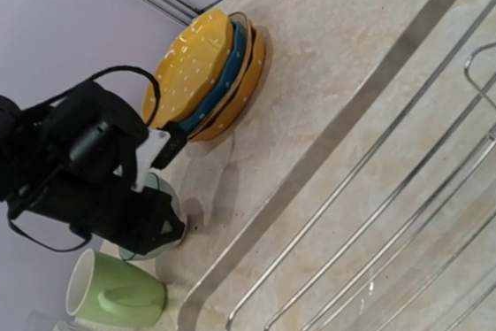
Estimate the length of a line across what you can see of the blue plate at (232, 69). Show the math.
Physical span ≈ 14.8 cm
Opposite edges: (193, 129), (245, 29)
Span in the image = √((245 − 193)² + (129 − 29)²) = 113 px
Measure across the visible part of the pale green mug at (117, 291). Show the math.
Physical span ≈ 7.5 cm
Opposite edges: (107, 324), (127, 263)
Span in the image = √((127 − 107)² + (324 − 263)²) = 64 px
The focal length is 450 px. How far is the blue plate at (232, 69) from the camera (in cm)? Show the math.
Depth = focal length × physical span / span in the image = 450 × 14.8 / 113 = 58.9 cm
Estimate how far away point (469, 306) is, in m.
0.241
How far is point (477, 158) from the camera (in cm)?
27.9
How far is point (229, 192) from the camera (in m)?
0.517
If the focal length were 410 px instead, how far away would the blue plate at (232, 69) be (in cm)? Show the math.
Depth = focal length × physical span / span in the image = 410 × 14.8 / 113 = 53.7 cm
